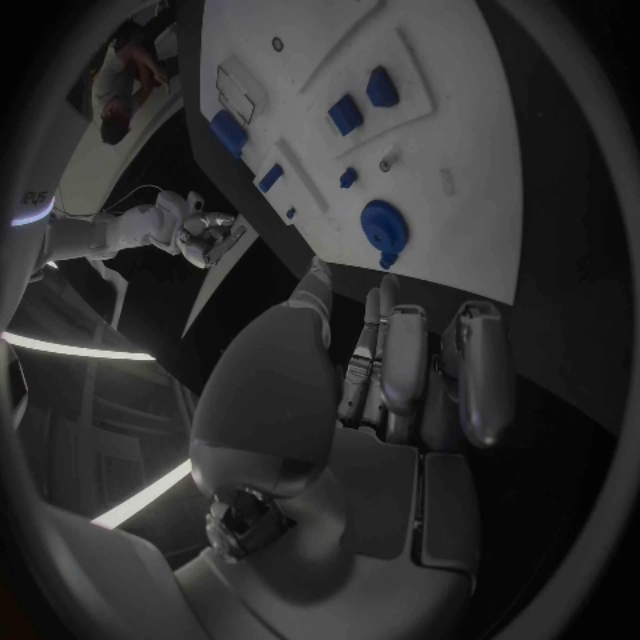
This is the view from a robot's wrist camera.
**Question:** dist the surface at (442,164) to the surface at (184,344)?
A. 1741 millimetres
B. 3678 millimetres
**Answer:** A. 1741 millimetres

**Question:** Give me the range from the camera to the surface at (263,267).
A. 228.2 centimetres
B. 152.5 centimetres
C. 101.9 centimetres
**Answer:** B. 152.5 centimetres

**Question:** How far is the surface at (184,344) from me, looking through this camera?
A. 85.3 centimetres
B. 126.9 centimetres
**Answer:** B. 126.9 centimetres

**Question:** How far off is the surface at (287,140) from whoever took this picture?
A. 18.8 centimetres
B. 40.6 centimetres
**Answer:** A. 18.8 centimetres

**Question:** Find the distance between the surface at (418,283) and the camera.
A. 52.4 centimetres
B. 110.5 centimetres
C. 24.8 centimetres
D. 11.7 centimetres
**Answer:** C. 24.8 centimetres

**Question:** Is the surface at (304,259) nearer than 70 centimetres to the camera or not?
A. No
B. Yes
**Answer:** B. Yes

